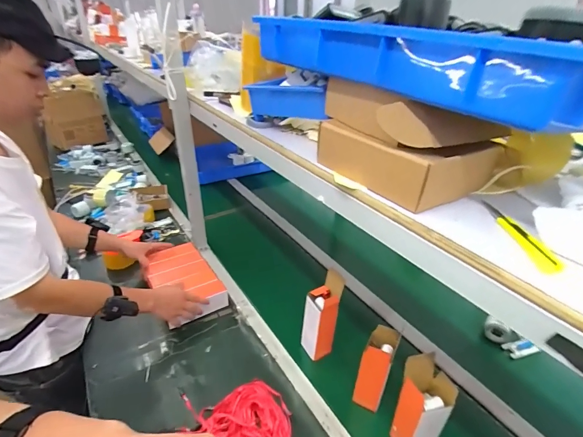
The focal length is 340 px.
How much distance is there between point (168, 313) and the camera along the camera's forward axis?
2.909ft

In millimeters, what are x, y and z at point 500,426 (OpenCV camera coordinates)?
(463, 460, 744)

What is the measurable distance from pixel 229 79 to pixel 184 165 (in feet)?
1.538

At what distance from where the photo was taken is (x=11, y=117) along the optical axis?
64.6 centimetres

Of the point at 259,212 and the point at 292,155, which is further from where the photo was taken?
the point at 259,212

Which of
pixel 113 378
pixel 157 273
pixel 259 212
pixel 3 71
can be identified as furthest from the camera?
pixel 259 212

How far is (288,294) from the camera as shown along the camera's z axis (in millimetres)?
1120

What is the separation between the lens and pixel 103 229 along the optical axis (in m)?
1.070

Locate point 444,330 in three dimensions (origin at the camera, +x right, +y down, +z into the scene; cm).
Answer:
(50.2, 37.0, 110.7)

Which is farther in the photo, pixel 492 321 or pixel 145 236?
pixel 145 236

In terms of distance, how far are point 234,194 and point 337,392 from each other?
109.8cm

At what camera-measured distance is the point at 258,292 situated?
1167 millimetres

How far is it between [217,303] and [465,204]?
78.6cm

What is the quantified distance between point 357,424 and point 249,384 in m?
0.300

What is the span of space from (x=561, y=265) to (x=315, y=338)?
598mm

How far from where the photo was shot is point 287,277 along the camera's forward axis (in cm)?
119.9

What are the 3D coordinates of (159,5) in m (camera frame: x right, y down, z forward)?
(-0.516, -0.836, 1.317)

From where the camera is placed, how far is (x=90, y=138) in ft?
7.118

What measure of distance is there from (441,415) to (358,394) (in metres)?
0.199

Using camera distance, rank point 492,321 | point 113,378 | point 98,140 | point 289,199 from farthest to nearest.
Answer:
point 98,140 > point 289,199 > point 492,321 > point 113,378

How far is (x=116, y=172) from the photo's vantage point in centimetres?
184.4

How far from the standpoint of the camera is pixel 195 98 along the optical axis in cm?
104.2

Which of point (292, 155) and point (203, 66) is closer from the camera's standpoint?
point (292, 155)
